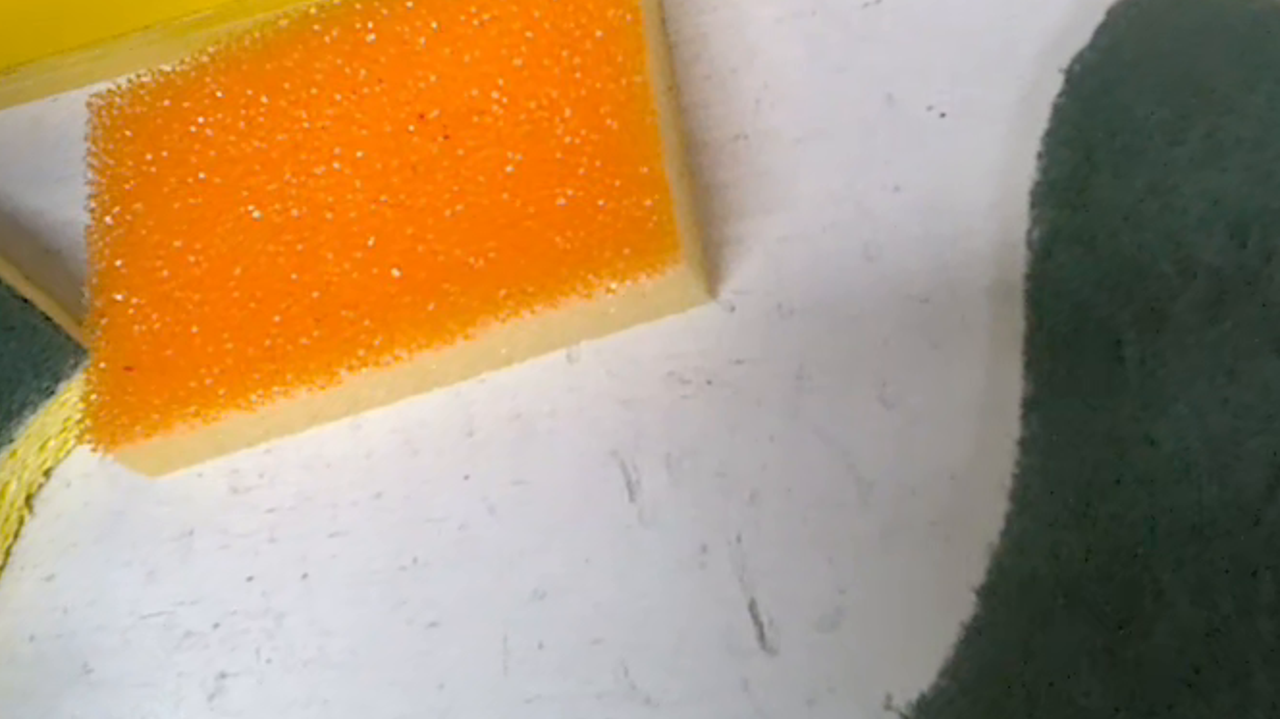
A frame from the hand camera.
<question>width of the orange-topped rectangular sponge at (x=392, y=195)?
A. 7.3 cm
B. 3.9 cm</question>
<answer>A.</answer>
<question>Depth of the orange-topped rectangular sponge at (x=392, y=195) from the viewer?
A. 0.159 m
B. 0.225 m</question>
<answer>B.</answer>
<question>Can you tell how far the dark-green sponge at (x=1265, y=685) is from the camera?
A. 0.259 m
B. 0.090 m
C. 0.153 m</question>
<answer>C.</answer>
